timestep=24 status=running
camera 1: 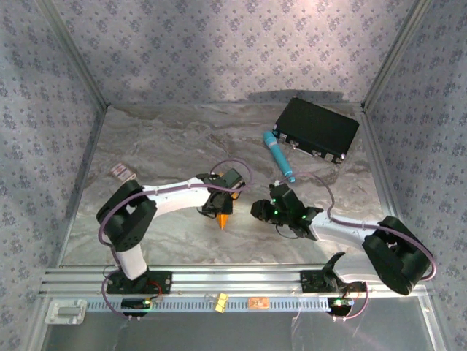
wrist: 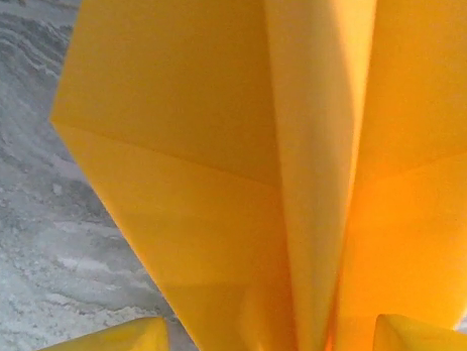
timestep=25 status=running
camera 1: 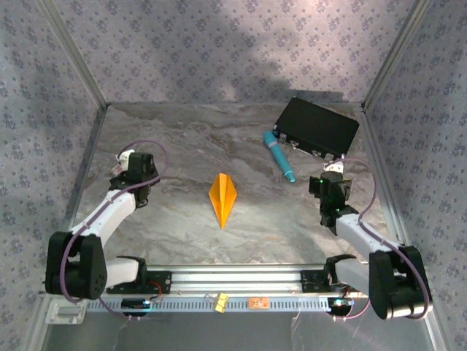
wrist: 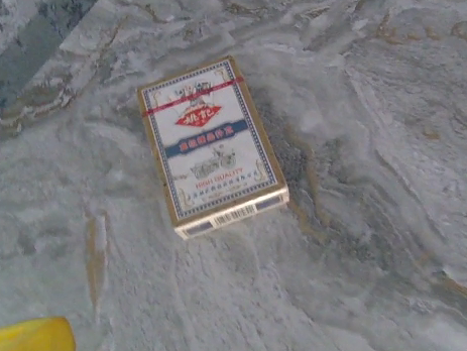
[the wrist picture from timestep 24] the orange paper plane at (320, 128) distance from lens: 8.2cm
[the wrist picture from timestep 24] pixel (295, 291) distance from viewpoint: 8.7cm
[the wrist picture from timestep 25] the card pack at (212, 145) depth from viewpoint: 21.0cm
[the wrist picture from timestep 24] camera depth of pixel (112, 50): 8.5cm
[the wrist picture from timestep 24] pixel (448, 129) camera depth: 8.4cm
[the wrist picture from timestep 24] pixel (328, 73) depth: 8.1cm
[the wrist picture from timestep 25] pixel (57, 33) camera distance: 32.7cm
